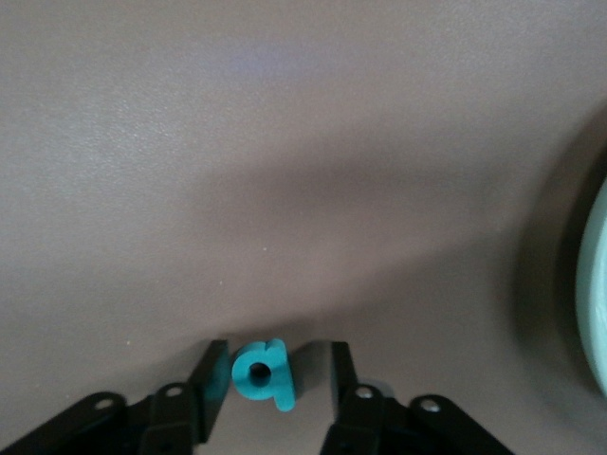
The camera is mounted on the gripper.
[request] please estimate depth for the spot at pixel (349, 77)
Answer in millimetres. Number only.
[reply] 145
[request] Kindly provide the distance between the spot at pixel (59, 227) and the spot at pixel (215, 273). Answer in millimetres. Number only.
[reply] 66
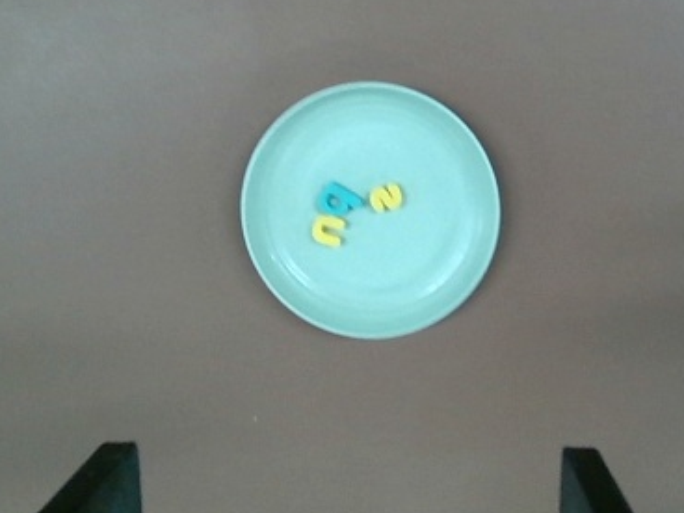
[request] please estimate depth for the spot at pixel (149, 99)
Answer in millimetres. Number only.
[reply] 574
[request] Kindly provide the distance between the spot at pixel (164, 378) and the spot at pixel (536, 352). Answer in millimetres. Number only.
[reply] 311
